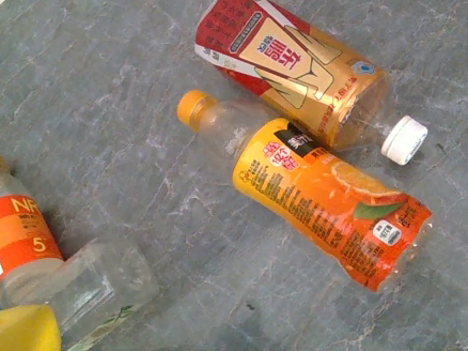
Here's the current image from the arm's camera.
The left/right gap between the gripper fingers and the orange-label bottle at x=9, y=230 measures 21.3 cm to the left.
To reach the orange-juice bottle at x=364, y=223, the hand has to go right.
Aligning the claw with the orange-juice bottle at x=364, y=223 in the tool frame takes 5.9 cm to the right and 6.4 cm down.
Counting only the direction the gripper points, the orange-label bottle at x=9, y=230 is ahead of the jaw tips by 21.9 cm.
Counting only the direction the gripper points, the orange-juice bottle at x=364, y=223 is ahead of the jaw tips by 13.9 cm.
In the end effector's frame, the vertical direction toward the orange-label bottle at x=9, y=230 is down.
